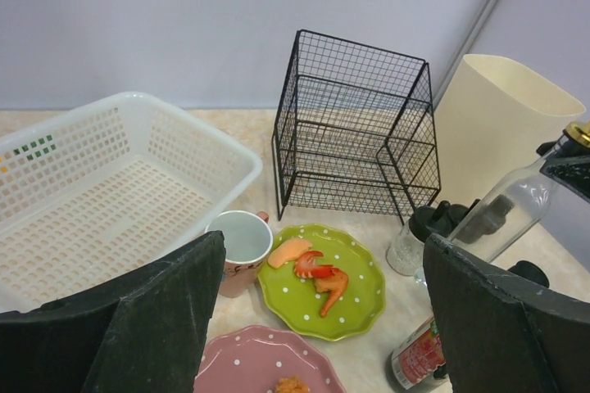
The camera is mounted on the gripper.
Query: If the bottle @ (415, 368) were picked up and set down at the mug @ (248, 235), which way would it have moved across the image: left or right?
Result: left
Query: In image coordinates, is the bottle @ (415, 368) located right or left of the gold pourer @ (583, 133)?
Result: left
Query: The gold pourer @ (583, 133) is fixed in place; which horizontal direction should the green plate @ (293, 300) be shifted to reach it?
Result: right
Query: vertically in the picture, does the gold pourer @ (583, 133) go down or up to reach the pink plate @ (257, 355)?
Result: down
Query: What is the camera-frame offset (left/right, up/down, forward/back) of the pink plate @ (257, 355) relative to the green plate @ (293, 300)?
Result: 3.9 cm left, 4.7 cm down, 6.8 cm back
